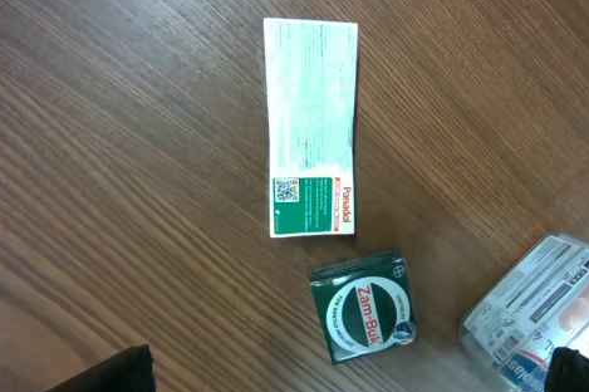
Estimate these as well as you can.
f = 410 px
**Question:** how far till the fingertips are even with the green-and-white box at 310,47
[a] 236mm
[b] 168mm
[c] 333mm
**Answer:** b

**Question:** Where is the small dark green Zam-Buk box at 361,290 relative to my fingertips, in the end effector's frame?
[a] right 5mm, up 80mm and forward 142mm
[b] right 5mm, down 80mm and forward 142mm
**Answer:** b

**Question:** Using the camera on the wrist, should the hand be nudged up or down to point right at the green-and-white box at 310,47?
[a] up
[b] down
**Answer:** a

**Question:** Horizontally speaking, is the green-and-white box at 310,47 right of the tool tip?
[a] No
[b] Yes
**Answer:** a

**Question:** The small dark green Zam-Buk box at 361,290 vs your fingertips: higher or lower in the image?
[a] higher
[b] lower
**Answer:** a

